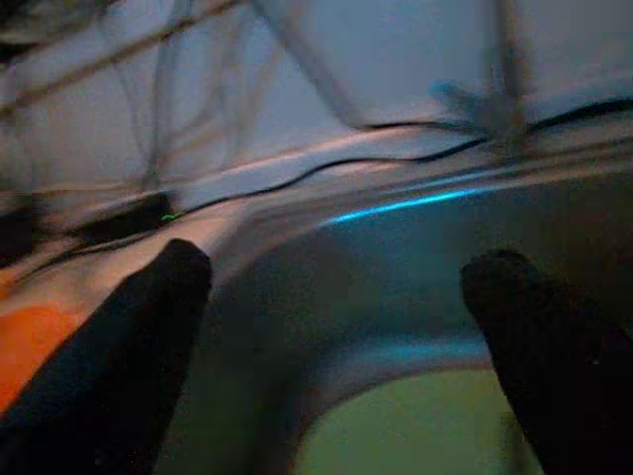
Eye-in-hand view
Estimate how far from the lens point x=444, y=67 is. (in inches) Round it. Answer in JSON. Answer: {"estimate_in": 14}
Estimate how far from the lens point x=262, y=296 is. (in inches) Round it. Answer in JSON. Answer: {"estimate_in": 13}
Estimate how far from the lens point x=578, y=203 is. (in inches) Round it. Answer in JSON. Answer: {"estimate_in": 11}
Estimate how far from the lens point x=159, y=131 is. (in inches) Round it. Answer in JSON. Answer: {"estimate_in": 18}
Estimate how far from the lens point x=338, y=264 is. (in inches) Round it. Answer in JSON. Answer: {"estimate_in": 14}
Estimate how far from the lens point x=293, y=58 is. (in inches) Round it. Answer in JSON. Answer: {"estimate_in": 15}
